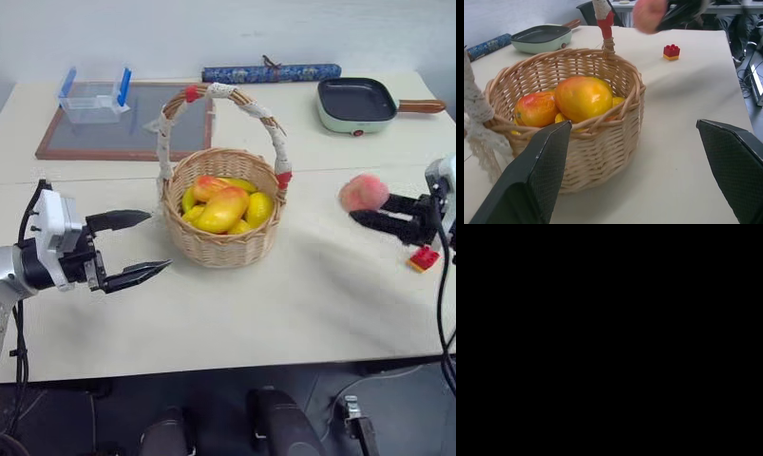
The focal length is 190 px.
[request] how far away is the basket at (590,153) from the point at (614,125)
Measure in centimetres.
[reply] approximately 3.7 centimetres
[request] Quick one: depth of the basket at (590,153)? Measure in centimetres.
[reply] approximately 17.9 centimetres
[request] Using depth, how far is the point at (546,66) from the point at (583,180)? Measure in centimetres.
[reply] approximately 19.1 centimetres
